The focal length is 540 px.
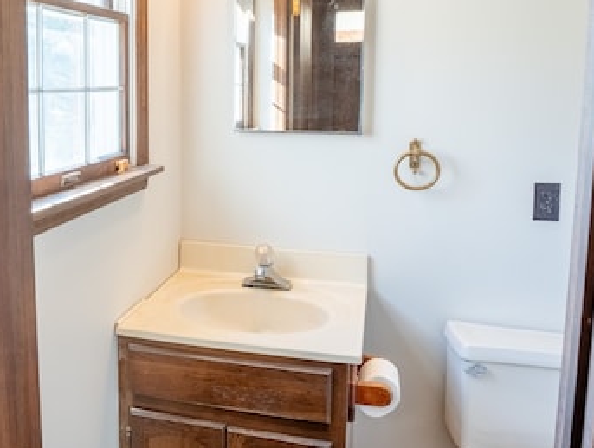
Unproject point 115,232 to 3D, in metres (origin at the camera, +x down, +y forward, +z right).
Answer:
(0.02, 1.58, -0.53)

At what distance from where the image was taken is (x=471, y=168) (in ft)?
5.98

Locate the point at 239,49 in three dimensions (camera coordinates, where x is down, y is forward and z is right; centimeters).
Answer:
(-63, 188, -21)

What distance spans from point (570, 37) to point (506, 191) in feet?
1.74

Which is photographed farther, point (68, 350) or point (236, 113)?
point (236, 113)

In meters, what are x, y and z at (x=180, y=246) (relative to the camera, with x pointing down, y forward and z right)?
(0.08, 2.08, -0.44)

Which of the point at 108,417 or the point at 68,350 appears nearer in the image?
the point at 68,350

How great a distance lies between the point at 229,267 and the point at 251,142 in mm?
480

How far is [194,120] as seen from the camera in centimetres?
198

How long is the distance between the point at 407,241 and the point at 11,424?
144 centimetres

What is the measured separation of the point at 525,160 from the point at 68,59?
1.44 metres

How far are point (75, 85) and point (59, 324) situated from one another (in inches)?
24.2

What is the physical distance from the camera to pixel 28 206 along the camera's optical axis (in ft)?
2.32

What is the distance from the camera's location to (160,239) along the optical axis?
1903 millimetres

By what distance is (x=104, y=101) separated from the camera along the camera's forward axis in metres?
1.54

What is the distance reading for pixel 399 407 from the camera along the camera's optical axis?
2044mm

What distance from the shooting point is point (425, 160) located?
6.06 ft

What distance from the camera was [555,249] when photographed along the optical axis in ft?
5.98

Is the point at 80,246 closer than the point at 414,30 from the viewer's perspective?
Yes

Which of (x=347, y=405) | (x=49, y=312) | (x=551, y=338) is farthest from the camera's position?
(x=551, y=338)

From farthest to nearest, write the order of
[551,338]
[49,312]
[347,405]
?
[551,338] > [347,405] > [49,312]

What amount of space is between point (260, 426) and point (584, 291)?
1.18 meters

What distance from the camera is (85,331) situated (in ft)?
4.83
